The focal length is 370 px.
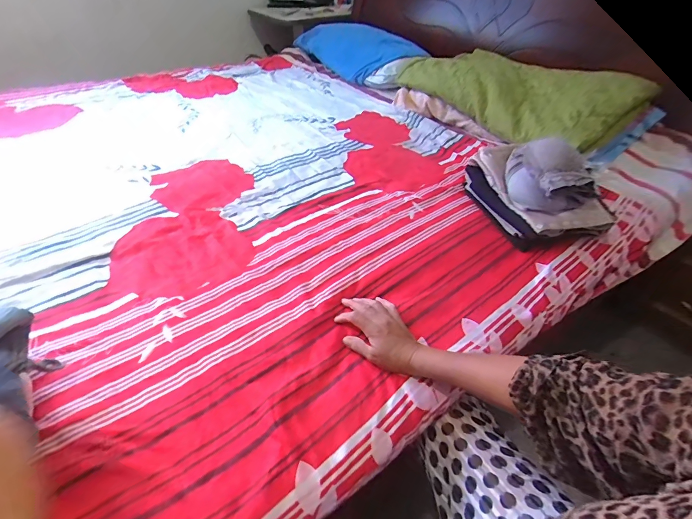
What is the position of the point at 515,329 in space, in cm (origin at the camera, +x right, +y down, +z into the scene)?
(30.6, 12.6, 66.9)

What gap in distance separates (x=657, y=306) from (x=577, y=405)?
1.212m

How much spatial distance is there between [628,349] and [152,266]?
1.632 metres

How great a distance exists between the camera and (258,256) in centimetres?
74.3

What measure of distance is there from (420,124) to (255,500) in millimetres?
1176

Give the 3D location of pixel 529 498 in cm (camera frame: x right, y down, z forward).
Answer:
(24.0, 31.3, 48.5)

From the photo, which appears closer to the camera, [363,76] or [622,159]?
[622,159]

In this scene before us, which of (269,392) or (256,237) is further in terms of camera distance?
(256,237)

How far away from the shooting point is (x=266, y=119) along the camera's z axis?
1.222 metres

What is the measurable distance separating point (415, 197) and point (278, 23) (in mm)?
1756

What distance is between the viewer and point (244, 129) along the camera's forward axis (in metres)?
1.183

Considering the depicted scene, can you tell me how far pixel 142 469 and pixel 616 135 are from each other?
1.497 meters

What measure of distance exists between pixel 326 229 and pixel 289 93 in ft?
2.926

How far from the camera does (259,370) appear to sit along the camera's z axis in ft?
1.831

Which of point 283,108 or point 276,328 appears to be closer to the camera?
point 276,328

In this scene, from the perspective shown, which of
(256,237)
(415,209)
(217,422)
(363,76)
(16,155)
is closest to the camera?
(217,422)

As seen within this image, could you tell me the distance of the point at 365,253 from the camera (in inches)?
30.42

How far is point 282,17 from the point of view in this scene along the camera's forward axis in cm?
206.7

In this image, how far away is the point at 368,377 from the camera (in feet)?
1.907

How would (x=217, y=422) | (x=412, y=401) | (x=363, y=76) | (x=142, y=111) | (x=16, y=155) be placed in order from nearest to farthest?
1. (x=217, y=422)
2. (x=412, y=401)
3. (x=16, y=155)
4. (x=142, y=111)
5. (x=363, y=76)

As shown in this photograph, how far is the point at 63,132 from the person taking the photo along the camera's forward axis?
1168 millimetres

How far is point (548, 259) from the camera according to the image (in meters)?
0.795

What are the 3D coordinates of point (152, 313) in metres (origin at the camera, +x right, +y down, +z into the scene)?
(-0.321, 0.089, 0.615)
